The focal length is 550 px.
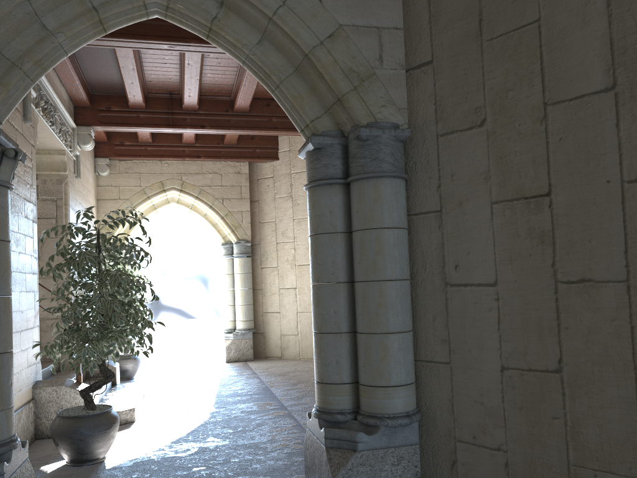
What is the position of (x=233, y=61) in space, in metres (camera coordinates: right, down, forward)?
(-0.85, -2.04, 5.52)

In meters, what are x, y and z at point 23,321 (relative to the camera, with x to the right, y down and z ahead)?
(-2.09, 0.40, 3.91)

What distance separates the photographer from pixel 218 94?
646cm

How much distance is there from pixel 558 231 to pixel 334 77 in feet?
3.78

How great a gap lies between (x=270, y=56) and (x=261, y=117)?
4.18 metres

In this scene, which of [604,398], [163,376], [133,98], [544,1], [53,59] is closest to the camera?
[604,398]

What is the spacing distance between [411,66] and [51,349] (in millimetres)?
2686

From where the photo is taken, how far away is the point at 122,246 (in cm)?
342

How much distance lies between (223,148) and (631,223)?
6.74 m

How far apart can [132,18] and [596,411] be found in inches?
98.5

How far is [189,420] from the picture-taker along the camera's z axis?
4.48 metres

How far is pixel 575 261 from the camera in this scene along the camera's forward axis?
2.04 m

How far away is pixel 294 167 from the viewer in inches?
316

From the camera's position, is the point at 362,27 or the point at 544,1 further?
the point at 362,27

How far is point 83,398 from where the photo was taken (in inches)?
139

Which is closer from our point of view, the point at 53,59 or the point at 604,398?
the point at 604,398

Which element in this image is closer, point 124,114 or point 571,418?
point 571,418

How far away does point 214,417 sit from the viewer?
453 cm

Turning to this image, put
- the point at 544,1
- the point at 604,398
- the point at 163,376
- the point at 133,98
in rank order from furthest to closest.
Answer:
the point at 163,376 → the point at 133,98 → the point at 544,1 → the point at 604,398

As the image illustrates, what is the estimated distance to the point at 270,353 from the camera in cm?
821

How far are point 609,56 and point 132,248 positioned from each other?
2.94m

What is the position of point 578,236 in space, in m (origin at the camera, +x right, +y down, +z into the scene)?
(0.96, -0.10, 2.03)

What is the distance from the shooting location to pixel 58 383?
4167mm
